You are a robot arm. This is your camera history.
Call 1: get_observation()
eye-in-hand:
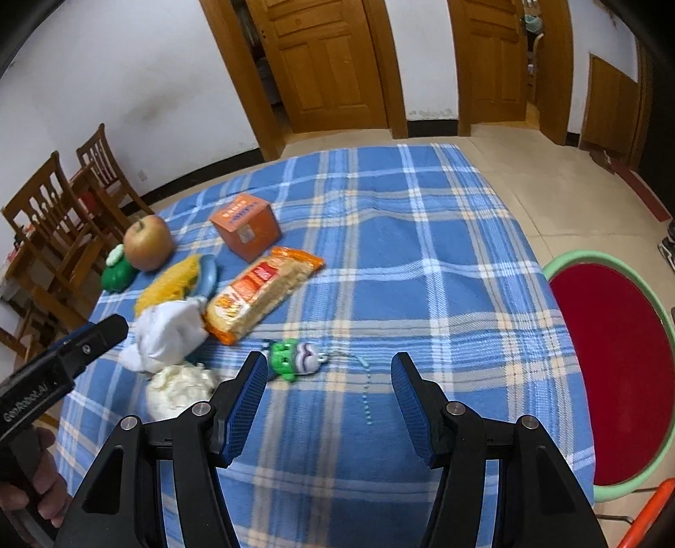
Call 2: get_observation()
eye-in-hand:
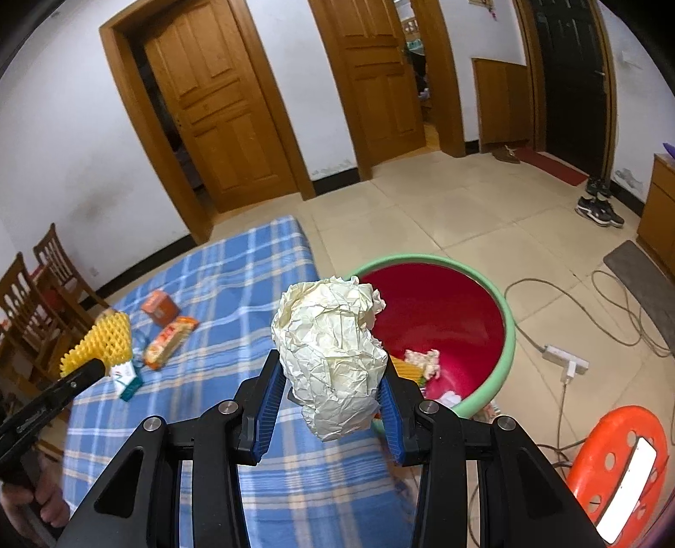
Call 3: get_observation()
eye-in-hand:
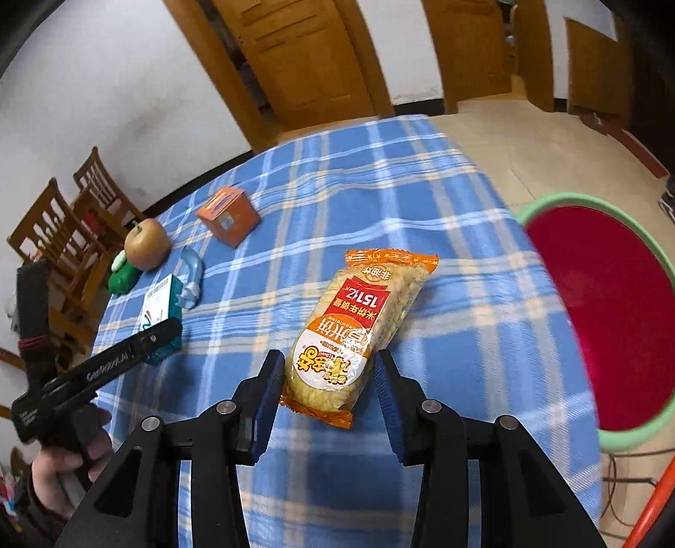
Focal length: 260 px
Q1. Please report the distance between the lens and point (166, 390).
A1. 7.1 in, roughly.

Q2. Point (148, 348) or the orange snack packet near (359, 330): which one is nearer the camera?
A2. I'd say the orange snack packet near (359, 330).

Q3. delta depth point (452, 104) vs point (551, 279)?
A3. That's about 48.8 in.

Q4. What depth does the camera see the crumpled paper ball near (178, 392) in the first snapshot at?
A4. About 4.8 in.

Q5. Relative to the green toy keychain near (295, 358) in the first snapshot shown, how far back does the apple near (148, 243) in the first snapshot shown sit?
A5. The apple near (148, 243) in the first snapshot shown is 3.7 in farther back.

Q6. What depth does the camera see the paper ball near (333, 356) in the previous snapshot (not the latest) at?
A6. 3.6 in or so.

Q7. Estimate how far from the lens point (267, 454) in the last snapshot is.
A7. I'd estimate 5.1 in.

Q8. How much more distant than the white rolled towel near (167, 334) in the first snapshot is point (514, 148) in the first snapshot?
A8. 45.6 in more distance.

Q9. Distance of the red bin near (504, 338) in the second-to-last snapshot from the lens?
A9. Roughly 8.9 in from the viewpoint.

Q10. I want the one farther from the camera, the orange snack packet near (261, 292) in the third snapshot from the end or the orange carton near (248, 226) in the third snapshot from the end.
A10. The more distant is the orange carton.

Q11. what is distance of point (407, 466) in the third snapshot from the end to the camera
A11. That's 4.5 in.

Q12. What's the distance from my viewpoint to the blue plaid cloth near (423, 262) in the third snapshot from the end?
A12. 7.6 in or so.

